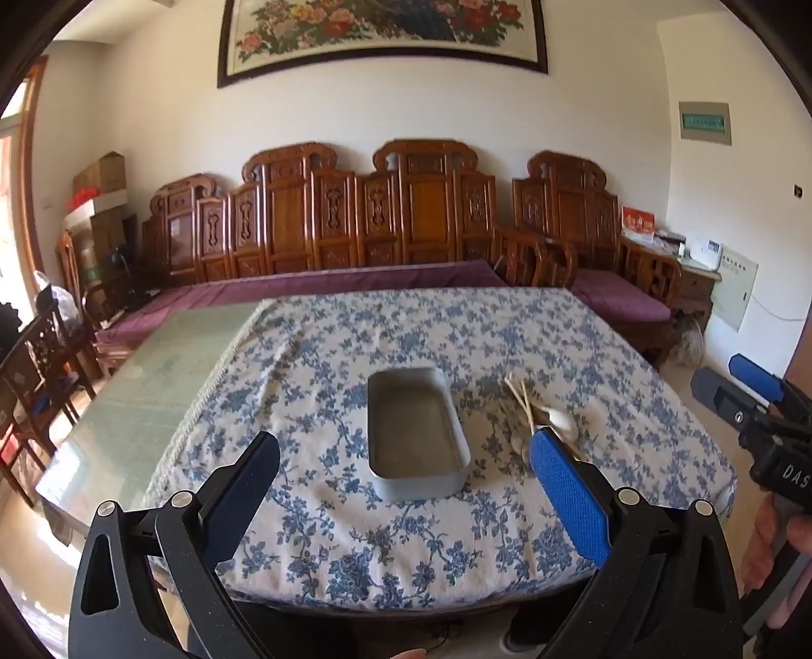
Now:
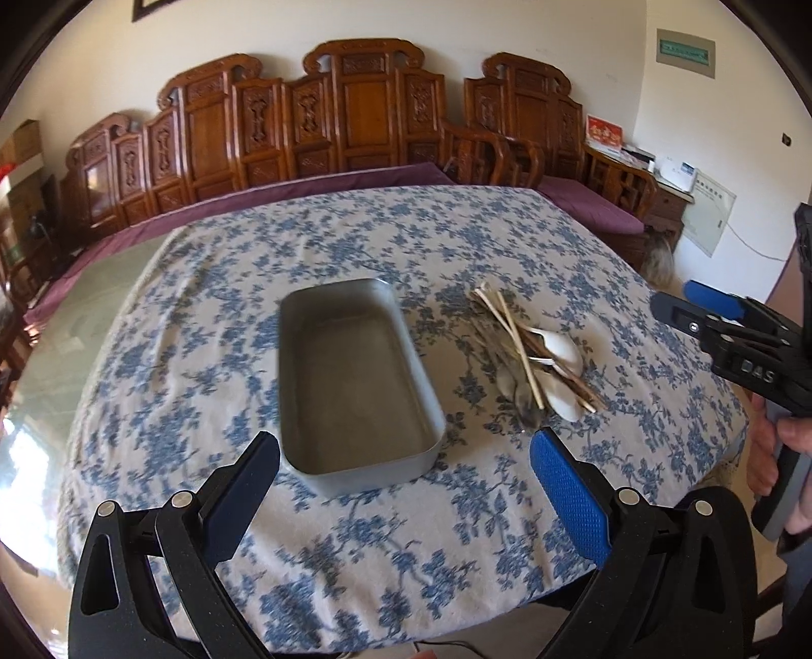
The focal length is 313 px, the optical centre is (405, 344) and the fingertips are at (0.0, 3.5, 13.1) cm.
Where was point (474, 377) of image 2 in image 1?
[496, 438]
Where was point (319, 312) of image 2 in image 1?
[392, 388]
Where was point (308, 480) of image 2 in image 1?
[378, 487]
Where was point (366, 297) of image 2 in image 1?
[426, 381]
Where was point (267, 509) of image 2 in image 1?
[347, 507]
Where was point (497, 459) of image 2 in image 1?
[505, 489]
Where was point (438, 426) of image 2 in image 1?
[467, 462]
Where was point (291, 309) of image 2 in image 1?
[373, 385]
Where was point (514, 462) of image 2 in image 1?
[517, 492]
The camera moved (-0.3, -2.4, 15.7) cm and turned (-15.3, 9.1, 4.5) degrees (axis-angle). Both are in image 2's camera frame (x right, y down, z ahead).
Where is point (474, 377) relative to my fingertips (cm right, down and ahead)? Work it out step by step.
Match in image 1: (496, 438)
Lens distortion: too large to triangulate
Estimated depth ≈ 31.6 cm
Right of the camera = (x − centre x) × depth ÷ focal length = (474 − 405) × 31.6 ÷ 313 = 7.0 cm
Down from the camera = (y − centre y) × depth ÷ focal length = (377 − 344) × 31.6 ÷ 313 = 3.3 cm
From the fingertips = (right, down, depth) − fingertips = (7.0, 3.3, 31.6) − (0.0, 3.5, 13.1) = (7.0, -0.2, 18.5) cm
Between the fingers? no
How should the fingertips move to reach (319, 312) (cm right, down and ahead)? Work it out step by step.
Match in image 1: (392, 388)
Lens distortion: too large to triangulate
Estimated depth ≈ 34.9 cm
Right of the camera ≈ -9.8 cm
Down from the camera ≈ -3.7 cm
From the fingertips = (right, down, depth) − fingertips = (-9.8, -3.7, 34.9) − (0.0, 3.5, 13.1) = (-9.8, -7.2, 21.8) cm
Between the fingers? no
